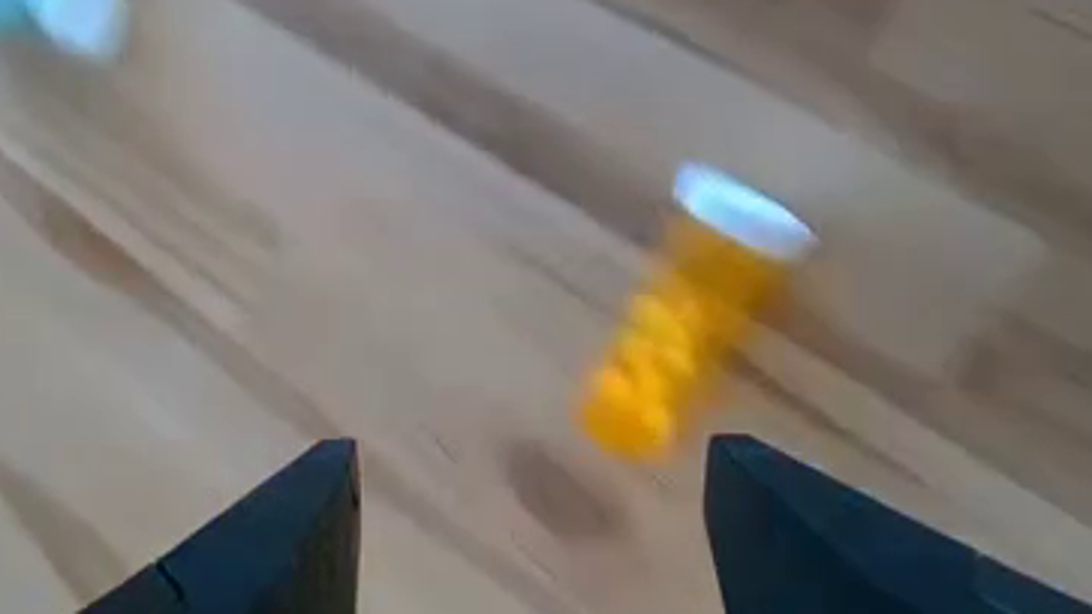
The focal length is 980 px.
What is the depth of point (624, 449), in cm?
23.1
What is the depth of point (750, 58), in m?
0.212
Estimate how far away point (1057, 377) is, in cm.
19.1
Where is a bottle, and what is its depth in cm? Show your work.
Position in the image: (732, 248)
Endpoints: (624, 455), (756, 191)
Span in pixels = sqrt((756 - 624)^2 + (455 - 191)^2) = 295 px
True span: about 6.7 cm
Distance = focal length * true span / span in pixels = 980 * 6.7 / 295 = 22.3 cm
